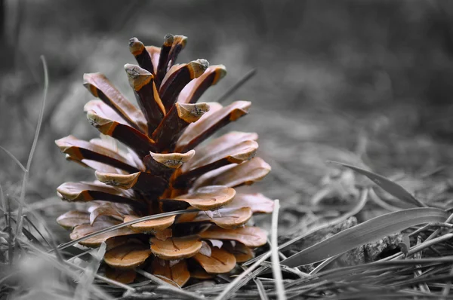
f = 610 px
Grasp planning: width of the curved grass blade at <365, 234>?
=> 0.2 inches
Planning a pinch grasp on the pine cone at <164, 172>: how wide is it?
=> 2.6 inches
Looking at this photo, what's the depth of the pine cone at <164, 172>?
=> 7.4 inches
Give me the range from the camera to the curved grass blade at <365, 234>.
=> 7.0 inches
